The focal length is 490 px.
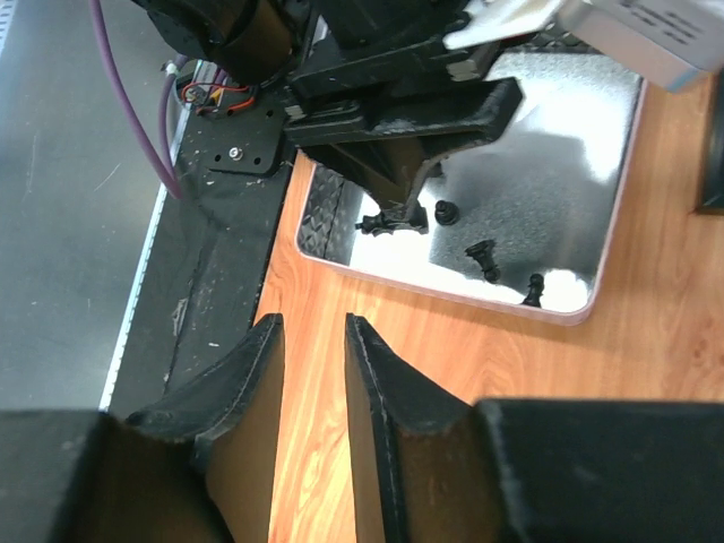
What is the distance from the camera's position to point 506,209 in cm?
31.0

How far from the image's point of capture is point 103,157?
45.3 centimetres

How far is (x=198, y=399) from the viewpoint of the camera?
7.9 cm

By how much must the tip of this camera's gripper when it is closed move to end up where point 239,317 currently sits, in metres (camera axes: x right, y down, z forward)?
(-0.074, 0.018, 0.219)

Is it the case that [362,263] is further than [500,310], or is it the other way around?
[362,263]

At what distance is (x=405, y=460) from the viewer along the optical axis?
0.157 ft

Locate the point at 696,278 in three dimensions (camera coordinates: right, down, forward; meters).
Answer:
(0.175, 0.004, 0.272)

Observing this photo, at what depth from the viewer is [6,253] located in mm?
482

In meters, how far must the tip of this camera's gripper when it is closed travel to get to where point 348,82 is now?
0.10

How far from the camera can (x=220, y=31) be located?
0.30 metres

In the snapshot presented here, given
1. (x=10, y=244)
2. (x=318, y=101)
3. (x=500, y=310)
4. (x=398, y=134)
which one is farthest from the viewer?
(x=10, y=244)

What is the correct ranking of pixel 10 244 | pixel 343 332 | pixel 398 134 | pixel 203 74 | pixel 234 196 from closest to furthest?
pixel 398 134
pixel 343 332
pixel 234 196
pixel 203 74
pixel 10 244

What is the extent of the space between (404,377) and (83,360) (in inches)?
16.39

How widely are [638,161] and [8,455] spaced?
0.33 metres

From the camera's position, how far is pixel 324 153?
229 mm

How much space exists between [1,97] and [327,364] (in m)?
0.53

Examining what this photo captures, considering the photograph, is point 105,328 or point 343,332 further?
point 105,328

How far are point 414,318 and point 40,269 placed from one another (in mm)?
384

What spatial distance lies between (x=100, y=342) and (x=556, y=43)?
421 millimetres

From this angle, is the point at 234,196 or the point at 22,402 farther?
the point at 22,402

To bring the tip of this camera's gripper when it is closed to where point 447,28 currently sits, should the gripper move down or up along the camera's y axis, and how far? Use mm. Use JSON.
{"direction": "up", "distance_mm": 92}

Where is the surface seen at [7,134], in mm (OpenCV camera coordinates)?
(-411, -160, 520)

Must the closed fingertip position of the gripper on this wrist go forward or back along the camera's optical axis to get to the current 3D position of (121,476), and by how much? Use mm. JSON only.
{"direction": "back", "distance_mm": 111}

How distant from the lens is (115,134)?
45.4 centimetres

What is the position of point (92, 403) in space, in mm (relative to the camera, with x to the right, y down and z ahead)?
(-235, 115, 402)

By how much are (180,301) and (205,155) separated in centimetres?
12.6

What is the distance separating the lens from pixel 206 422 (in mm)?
67
